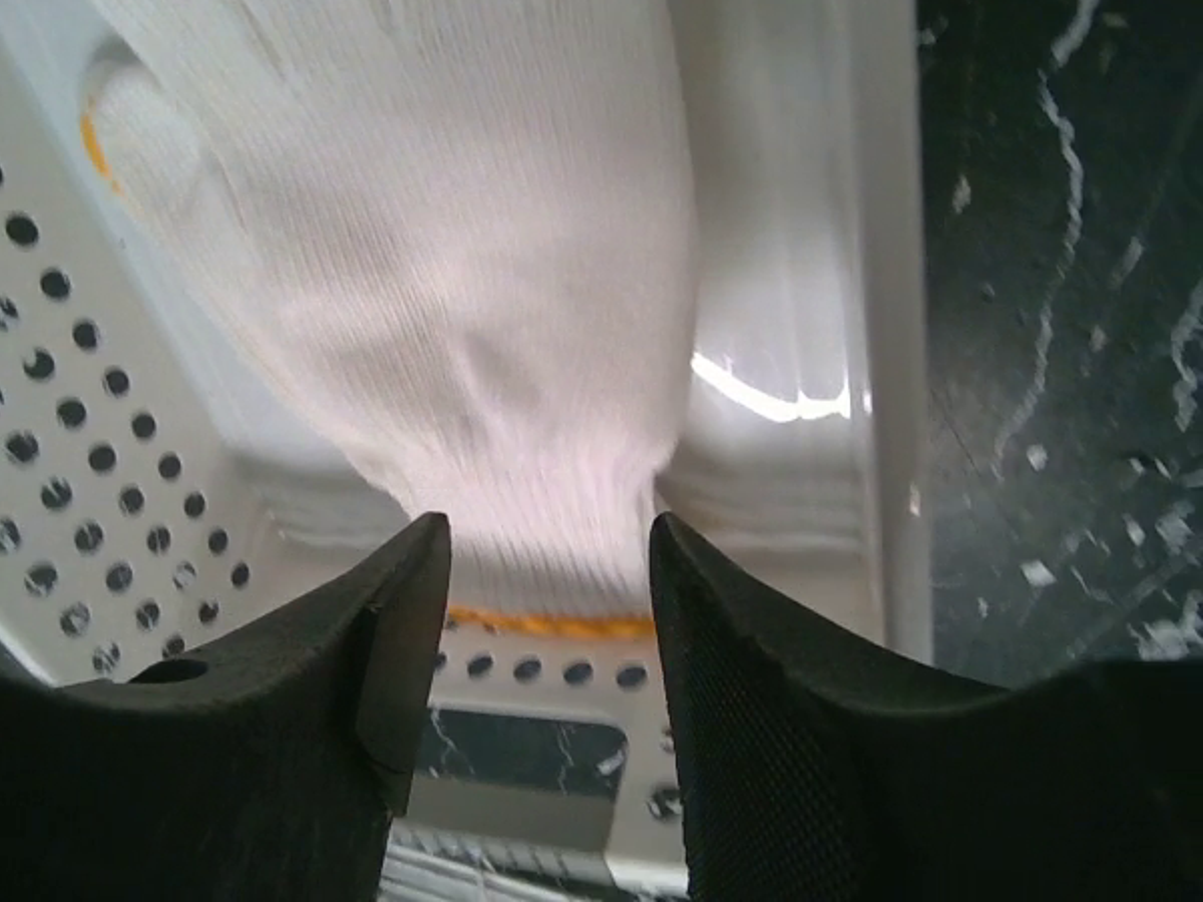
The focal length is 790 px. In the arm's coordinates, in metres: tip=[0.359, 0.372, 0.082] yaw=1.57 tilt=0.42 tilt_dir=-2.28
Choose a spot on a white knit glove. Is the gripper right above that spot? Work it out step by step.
White knit glove: pixel (404, 155)
Where the gripper would land: (593, 451)
Error right in the picture: about -0.044 m
Error up in the picture: about 0.057 m
Picture right, in the arm's axes = (cos(yaw), sin(yaw)) = (cos(1.57), sin(1.57)) = (0.001, 1.000)
Picture up, in the arm's axes = (-sin(yaw), cos(yaw)) = (-1.000, 0.001)
Move = error right * picture right + error up * picture up = -0.044 * (0.001, 1.000) + 0.057 * (-1.000, 0.001) = (-0.057, -0.044) m
Goal = tip + move = (0.359, 0.372) + (-0.057, -0.044) = (0.302, 0.328) m
Distance to move = sqrt((-0.057)^2 + (-0.044)^2) = 0.072 m
Lined up (within 0.02 m)? 0.072 >= 0.02, so no
